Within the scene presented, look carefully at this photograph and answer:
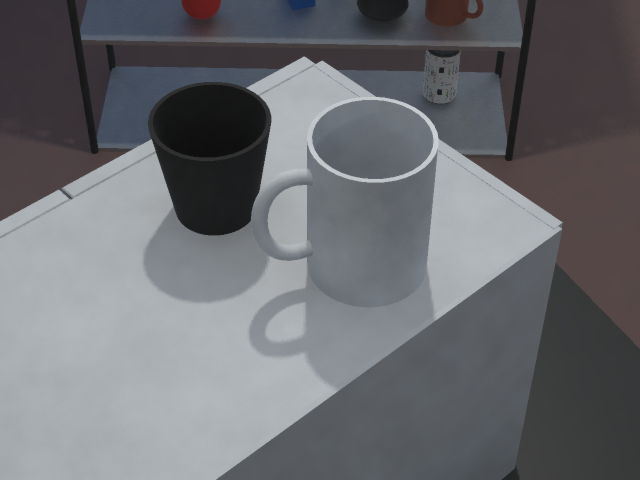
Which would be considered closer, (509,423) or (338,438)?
(338,438)

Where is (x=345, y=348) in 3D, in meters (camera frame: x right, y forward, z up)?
(0.015, 0.765, -0.066)

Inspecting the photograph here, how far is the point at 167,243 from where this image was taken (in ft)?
2.71

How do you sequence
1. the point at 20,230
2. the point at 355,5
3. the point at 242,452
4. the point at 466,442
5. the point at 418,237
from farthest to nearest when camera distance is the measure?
the point at 355,5 → the point at 466,442 → the point at 20,230 → the point at 418,237 → the point at 242,452

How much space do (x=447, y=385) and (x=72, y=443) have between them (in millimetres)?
262

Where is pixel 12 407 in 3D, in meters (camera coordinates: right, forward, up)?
(-0.178, 0.732, -0.097)

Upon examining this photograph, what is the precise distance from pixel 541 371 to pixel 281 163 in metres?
0.35

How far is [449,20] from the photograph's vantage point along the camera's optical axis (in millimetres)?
2248

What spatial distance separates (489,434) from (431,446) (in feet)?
0.27

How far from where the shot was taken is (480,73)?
2567mm

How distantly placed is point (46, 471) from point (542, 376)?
0.53m

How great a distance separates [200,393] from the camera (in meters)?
0.74

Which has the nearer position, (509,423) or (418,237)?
(418,237)

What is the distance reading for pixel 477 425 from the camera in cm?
92.5

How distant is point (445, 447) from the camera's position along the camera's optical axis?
0.91 m

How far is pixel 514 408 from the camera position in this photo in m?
0.96

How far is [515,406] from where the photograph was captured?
3.142 ft
